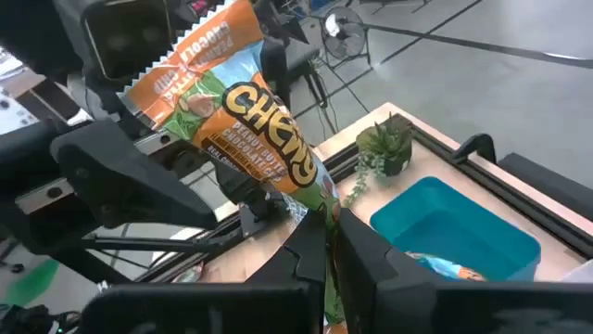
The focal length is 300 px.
**How far does the small potted plant at (380, 147) lie from the point of view of this shot? Measure in cm.**
55.7 centimetres.

**Tell which is farther away: point (157, 115) or point (25, 229).**
Point (25, 229).

**From where this photo was taken, how far away is the orange-brown Chewy bar at (243, 117)? Measure in cm.**
8.1 centimetres.

**What's the z-distance of point (339, 92) from the camera? Measure in cm.**
286.9 centimetres.

**What's the camera depth reading for point (399, 59)? Measure in cm.**
286.4 centimetres.

**Compare point (107, 45) with point (427, 73): which one is closer to the camera?**
Point (107, 45).

